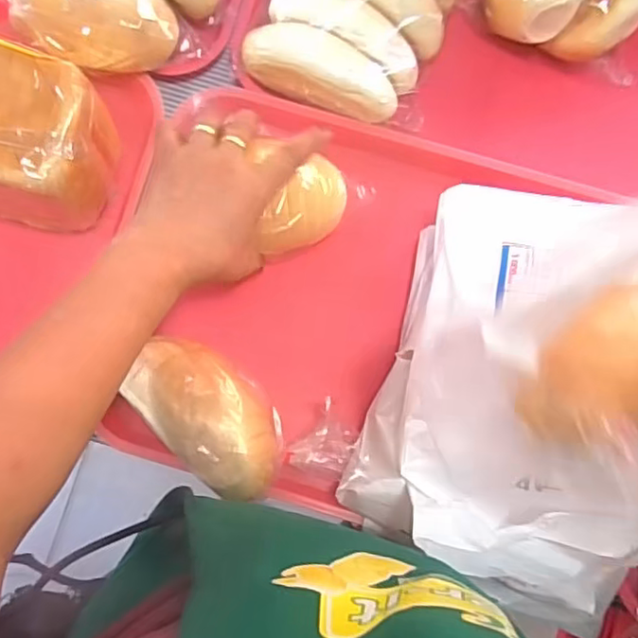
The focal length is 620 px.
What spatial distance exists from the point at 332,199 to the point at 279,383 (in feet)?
0.491

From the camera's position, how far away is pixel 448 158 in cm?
51.3

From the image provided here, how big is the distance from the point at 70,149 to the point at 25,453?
20.6 cm

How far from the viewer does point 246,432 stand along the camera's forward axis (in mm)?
396

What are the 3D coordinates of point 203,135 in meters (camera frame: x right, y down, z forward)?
(-0.082, -0.126, 0.436)

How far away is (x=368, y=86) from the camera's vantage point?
0.494 m

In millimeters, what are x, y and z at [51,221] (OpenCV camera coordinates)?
(-208, -74, 466)

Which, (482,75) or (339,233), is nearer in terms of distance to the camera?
(339,233)

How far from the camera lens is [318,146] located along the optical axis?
0.455m

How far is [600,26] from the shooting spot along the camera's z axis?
1.699 ft

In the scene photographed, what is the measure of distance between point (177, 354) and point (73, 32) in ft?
0.868

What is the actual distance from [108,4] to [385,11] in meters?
0.208

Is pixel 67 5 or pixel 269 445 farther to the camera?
pixel 67 5

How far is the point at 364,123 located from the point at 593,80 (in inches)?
8.30

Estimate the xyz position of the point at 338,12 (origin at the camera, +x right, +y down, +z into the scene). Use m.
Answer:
(0.011, -0.229, 0.492)

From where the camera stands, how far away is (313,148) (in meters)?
0.453

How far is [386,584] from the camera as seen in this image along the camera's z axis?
0.929 feet

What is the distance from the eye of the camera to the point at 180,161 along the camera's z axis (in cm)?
42.5

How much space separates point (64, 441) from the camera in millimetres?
317

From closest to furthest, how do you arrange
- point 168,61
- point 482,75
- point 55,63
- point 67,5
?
point 55,63
point 67,5
point 168,61
point 482,75

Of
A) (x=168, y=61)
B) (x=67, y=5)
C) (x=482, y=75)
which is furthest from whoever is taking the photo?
(x=482, y=75)

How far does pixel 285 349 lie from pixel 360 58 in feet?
0.755
